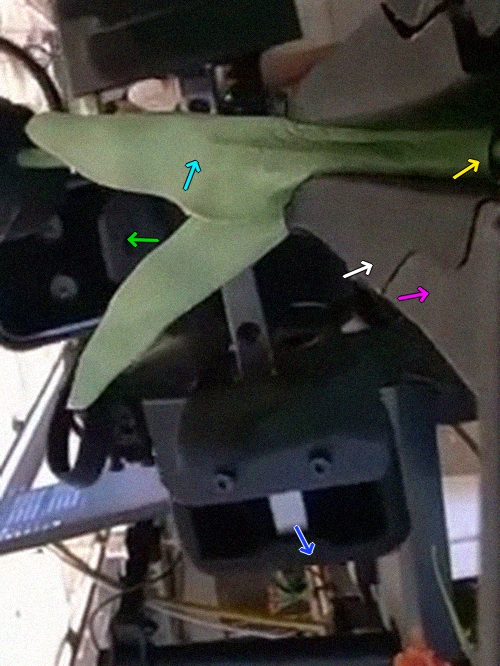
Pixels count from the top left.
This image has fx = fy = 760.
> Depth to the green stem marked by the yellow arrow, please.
Close to 3.5in.
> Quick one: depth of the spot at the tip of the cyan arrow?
The camera is 4.5in from the spot at the tip of the cyan arrow.
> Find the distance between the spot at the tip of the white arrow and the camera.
Somewhere near 3.1in.
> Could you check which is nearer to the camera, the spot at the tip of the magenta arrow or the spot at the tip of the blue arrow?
The spot at the tip of the magenta arrow.
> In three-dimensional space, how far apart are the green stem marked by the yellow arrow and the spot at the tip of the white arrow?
I'd say 0.8in.
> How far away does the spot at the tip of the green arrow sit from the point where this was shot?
Close to 8.6in.
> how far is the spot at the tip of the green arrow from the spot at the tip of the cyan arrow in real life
Best guess: 4.3in.
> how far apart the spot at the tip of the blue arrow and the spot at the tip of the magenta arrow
~6.2in
